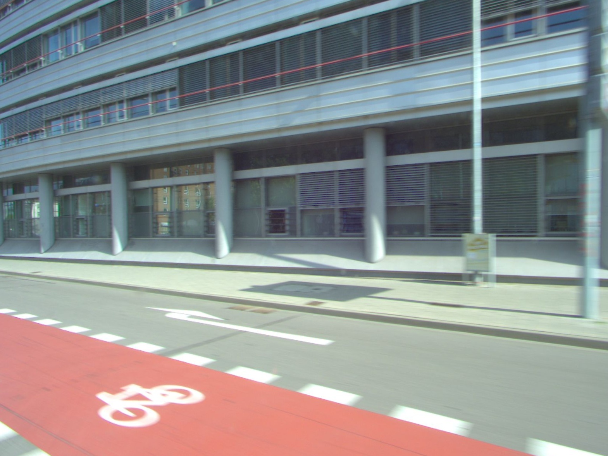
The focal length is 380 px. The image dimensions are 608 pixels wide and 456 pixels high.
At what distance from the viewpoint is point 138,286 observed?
1115 cm

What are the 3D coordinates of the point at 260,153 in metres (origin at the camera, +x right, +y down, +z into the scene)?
(-1.61, -2.66, 14.39)

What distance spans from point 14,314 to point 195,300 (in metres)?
3.39

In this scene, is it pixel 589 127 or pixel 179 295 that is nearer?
pixel 589 127

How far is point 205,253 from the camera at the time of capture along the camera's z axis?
48.9 feet

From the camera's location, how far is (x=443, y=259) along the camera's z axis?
1047 cm

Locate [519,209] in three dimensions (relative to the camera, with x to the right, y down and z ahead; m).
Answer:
(5.96, -0.51, 10.13)

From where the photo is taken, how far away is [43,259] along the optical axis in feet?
66.8

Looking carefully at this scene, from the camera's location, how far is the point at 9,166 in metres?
21.4

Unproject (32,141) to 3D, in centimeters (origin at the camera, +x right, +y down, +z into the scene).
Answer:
(-1347, -414, 2004)

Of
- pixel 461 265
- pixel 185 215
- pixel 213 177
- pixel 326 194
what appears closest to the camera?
pixel 461 265

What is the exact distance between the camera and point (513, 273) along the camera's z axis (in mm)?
9365

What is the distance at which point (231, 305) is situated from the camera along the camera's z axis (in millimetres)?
8642

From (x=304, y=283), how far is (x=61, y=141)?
48.5ft

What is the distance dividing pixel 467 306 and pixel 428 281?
3.13m

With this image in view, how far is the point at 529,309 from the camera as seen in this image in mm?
6664

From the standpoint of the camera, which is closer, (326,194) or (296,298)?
(296,298)

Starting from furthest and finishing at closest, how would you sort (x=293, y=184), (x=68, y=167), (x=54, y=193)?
(x=54, y=193) → (x=68, y=167) → (x=293, y=184)

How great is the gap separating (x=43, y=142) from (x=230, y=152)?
11130 mm

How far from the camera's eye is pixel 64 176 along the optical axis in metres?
21.1

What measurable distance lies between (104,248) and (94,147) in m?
4.39

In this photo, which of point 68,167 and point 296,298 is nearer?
point 296,298

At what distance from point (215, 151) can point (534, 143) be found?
10540 mm
